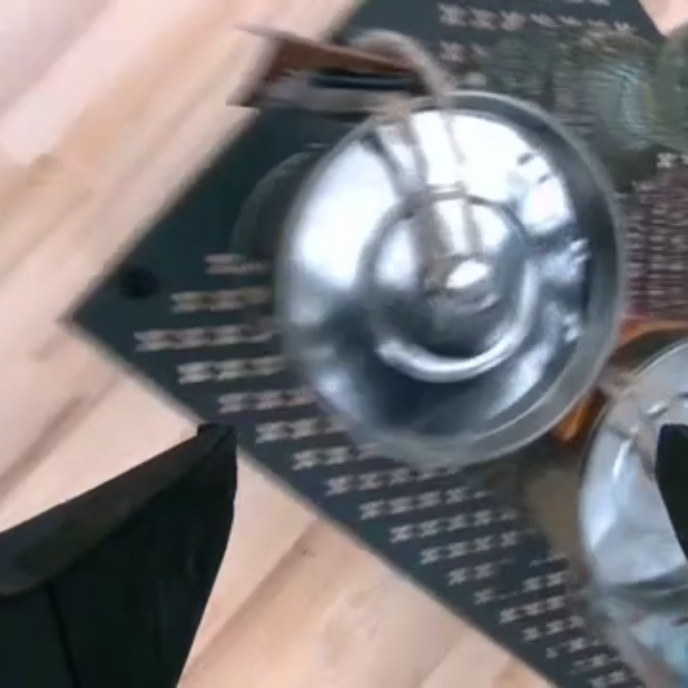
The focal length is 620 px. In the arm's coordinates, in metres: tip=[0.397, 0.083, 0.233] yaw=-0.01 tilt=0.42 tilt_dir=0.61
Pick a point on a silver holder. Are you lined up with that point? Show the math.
Silver holder: pixel (440, 287)
Spot straight below the gripper: (396, 419)
Gap right in the picture: about 0.008 m
Gap up in the picture: about 0.029 m
Picture right, in the arm's axes = (cos(yaw), sin(yaw)) = (cos(-0.01), sin(-0.01)) = (1.000, -0.010)
Picture up, in the arm's axes = (-sin(yaw), cos(yaw)) = (0.010, 1.000)
Move = gap right * picture right + gap up * picture up = 0.008 * (1.000, -0.010) + 0.029 * (0.010, 1.000) = (0.008, 0.029) m
Target = tip + move = (0.397, 0.083) + (0.008, 0.029) = (0.405, 0.112) m
Length of the move = sqrt(0.008^2 + 0.029^2) = 0.030 m
Lined up (within 0.02 m)? 0.030 >= 0.02, so no
